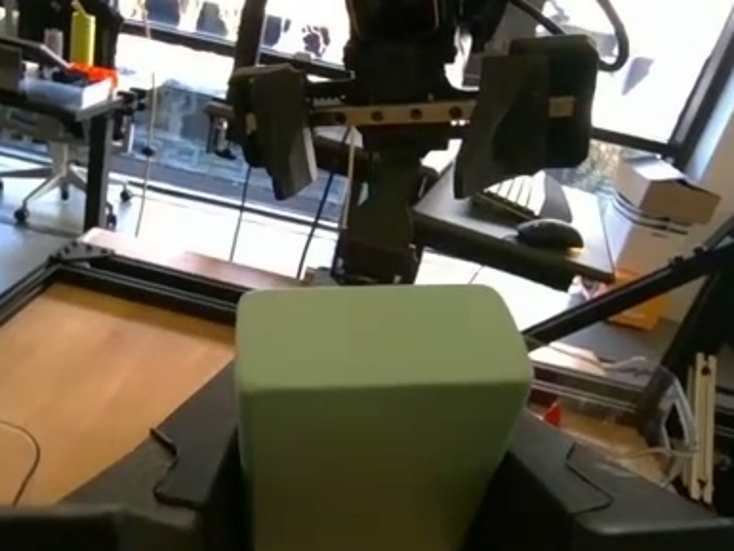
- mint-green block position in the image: (x=382, y=401)
